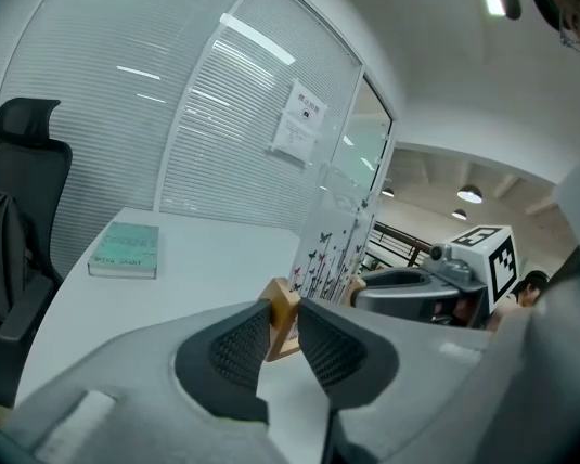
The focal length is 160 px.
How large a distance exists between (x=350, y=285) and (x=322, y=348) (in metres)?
0.070

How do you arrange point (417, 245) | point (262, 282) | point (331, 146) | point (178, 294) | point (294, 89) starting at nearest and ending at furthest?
point (178, 294)
point (262, 282)
point (294, 89)
point (331, 146)
point (417, 245)

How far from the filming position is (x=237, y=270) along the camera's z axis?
1.714ft

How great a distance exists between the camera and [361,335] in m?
0.066

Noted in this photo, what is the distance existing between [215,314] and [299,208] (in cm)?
118.0

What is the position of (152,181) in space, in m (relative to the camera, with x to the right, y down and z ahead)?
(-0.666, -0.233, 0.626)

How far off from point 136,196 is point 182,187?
24.2cm

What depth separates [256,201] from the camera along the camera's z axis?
99.9 cm

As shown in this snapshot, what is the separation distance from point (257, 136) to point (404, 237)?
195.7 centimetres

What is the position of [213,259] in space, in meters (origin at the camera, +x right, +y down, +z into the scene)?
(-0.260, 0.097, 0.524)

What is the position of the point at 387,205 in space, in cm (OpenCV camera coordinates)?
(362.2, -94.3, 549.4)

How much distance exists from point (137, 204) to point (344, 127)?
4.953 feet

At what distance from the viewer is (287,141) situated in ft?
3.099

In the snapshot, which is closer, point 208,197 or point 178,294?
point 178,294

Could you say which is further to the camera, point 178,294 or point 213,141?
point 213,141

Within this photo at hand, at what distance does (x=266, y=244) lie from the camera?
2.641 feet

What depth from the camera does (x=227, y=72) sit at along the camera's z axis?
0.586 m

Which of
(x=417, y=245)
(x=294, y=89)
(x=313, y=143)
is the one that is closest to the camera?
(x=294, y=89)

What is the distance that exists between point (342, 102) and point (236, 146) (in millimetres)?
956

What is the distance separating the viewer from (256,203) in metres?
1.004

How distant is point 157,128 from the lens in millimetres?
543

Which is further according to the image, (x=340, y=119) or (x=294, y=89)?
(x=340, y=119)

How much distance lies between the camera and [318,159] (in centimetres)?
114.9
